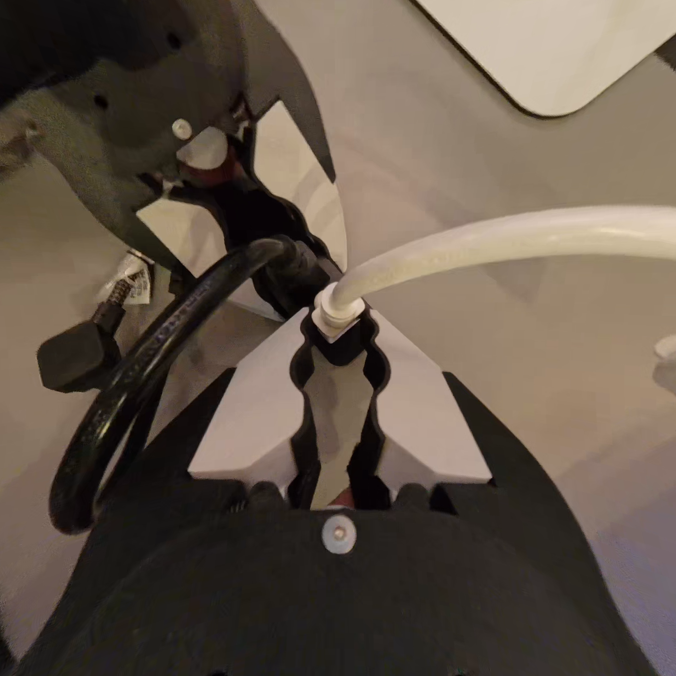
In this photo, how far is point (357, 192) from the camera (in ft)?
0.630

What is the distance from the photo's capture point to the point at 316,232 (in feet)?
0.498

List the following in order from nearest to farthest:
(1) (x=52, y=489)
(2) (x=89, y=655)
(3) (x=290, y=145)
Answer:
(2) (x=89, y=655), (1) (x=52, y=489), (3) (x=290, y=145)

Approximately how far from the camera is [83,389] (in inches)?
6.41

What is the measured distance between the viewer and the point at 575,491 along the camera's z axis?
167 mm

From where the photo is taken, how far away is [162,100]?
98 mm

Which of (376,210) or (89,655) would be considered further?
(376,210)

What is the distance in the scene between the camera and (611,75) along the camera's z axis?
0.178 meters

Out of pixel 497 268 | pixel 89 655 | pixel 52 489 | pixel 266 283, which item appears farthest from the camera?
pixel 497 268

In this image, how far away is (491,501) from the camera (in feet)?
0.192

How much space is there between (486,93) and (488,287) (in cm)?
13.0

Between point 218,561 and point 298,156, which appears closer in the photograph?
point 218,561

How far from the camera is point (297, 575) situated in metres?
0.045

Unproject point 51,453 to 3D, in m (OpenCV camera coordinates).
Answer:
(-0.200, 0.080, 0.199)

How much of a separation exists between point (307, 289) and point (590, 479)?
0.196 meters

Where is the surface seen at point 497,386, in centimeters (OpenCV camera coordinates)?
(9.8, 3.0, 17.6)

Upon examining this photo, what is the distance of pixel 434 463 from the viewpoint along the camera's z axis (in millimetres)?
65

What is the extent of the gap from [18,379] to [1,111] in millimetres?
180

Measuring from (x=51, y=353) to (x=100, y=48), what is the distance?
0.493 feet

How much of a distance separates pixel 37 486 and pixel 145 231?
0.210 metres

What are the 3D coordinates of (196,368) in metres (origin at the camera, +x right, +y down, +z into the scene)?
(-0.097, 0.021, 0.194)

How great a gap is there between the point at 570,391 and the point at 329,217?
0.571ft

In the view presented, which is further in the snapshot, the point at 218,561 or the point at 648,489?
the point at 648,489
